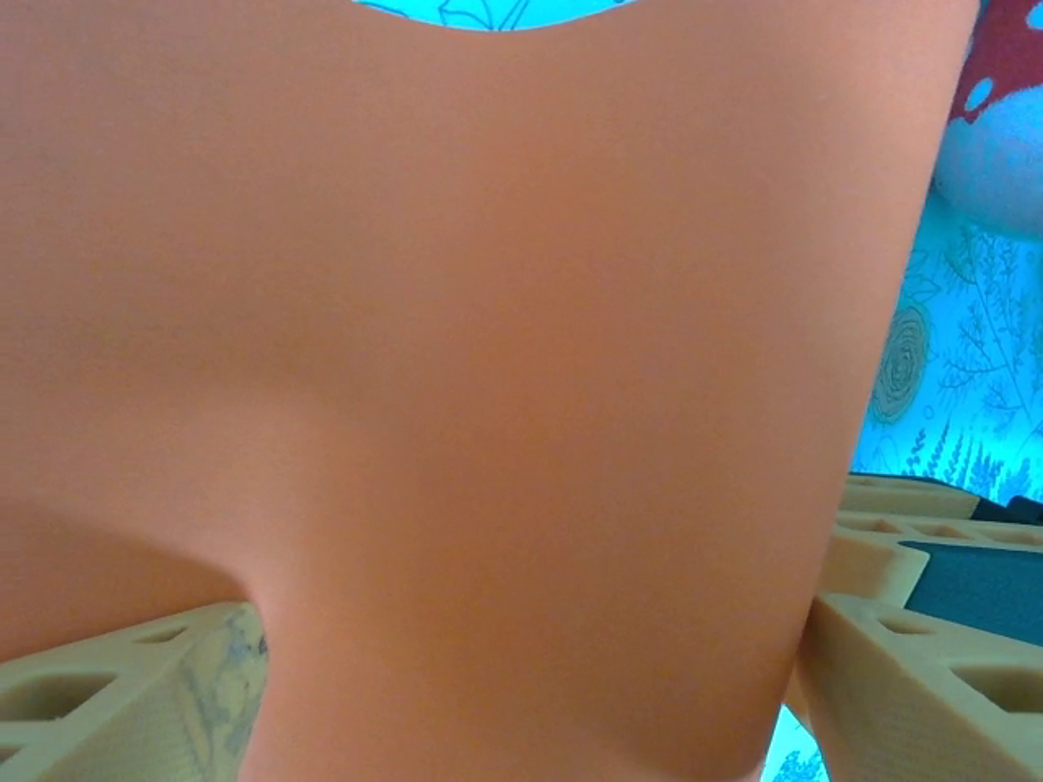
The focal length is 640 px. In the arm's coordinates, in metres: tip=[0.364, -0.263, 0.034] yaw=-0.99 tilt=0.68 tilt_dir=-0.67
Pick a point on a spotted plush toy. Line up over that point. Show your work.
Spotted plush toy: pixel (990, 162)
Where the gripper would land: (514, 620)
Error right in the image ≈ 0.143 m
Error up in the image ≈ 0.070 m
Image right, in the arm's axes = (cos(yaw), sin(yaw)) = (cos(-0.99), sin(-0.99)) = (0.549, -0.836)
Image up, in the arm's axes = (-sin(yaw), cos(yaw)) = (0.836, 0.549)
Move = error right × image right + error up × image up = 0.143 × (0.549, -0.836) + 0.070 × (0.836, 0.549) = (0.137, -0.081) m
Target = tip + move = (0.364, -0.263) + (0.137, -0.081) = (0.501, -0.344) m
Length of the move = √(0.137² + (-0.081)²) = 0.159 m
Lined up before the move (within 0.02 m)? 0.159 ≥ 0.02, so no
